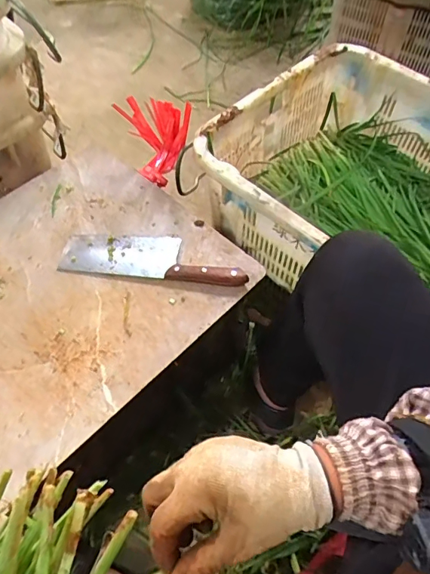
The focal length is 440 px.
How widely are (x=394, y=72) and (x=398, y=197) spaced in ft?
0.80

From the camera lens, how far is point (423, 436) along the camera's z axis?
1.016 feet

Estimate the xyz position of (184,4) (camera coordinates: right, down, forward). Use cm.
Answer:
(-10.6, -97.9, 153.6)

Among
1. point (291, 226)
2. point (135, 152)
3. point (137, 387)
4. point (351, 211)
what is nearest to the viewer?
point (137, 387)

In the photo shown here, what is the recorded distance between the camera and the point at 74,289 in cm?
64.8

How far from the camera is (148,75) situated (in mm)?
1344

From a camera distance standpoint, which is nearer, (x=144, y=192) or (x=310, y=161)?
(x=144, y=192)

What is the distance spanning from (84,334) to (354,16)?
1.05m

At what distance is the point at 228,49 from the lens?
1397 millimetres

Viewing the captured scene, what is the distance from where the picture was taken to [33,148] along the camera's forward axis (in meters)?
0.80

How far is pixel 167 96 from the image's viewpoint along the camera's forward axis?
1315 mm

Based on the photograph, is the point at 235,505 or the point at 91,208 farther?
the point at 91,208

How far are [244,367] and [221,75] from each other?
95.0 centimetres

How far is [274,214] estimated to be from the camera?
2.200ft

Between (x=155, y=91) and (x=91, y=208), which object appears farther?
(x=155, y=91)

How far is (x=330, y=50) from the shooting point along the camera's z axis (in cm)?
85.7

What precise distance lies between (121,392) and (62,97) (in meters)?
1.07

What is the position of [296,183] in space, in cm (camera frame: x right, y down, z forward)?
(16.1, -20.4, 87.3)

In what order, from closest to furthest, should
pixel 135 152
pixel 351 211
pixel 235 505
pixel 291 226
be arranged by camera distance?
pixel 235 505, pixel 291 226, pixel 351 211, pixel 135 152

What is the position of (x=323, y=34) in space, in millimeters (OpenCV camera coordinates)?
(330, -770, 1353)

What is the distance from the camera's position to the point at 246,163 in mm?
881

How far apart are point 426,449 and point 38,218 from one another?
63.5cm

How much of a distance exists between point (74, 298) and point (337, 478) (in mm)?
462
